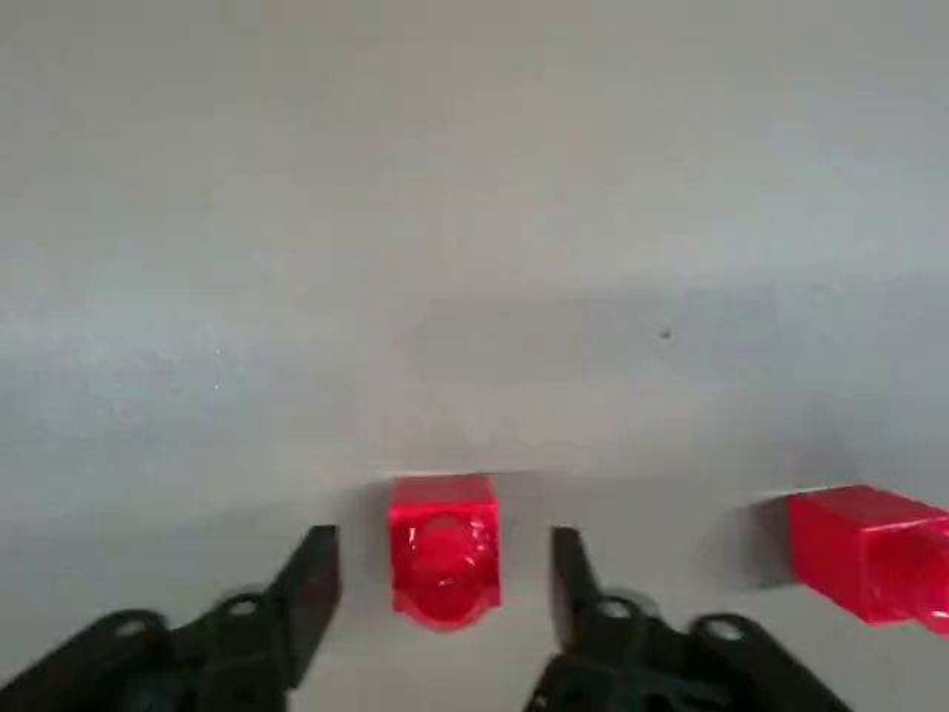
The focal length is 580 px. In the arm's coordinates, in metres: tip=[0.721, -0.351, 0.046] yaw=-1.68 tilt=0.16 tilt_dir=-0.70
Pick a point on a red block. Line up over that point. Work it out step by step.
Red block: pixel (442, 518)
Going straight down, the gripper lands at: (446, 545)
Error right in the picture ≈ -0.001 m
Error up in the picture ≈ 0.006 m
Picture right, in the arm's axes = (cos(yaw), sin(yaw)) = (cos(-1.68), sin(-1.68)) = (-0.109, -0.994)
Picture up, in the arm's axes = (-sin(yaw), cos(yaw)) = (0.994, -0.109)
Move = error right × picture right + error up × picture up = -0.001 × (-0.109, -0.994) + 0.006 × (0.994, -0.109) = (0.006, 0.000) m
New position = tip + move = (0.721, -0.351) + (0.006, 0.000) = (0.727, -0.351) m
Distance to move = √(0.006² + 0.000²) = 0.006 m
Lined up before moving (within 0.02 m)? 0.006 < 0.02, so yes
